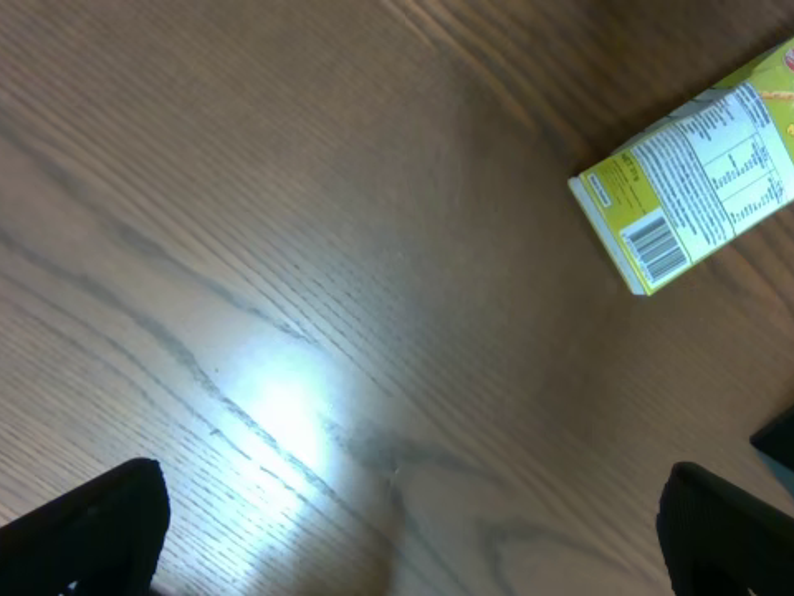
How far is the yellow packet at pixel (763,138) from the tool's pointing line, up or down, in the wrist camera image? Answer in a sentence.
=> Go 24 mm up.
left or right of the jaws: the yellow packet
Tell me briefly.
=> Right, I think.
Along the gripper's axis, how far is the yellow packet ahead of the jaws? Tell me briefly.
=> Roughly 225 mm.
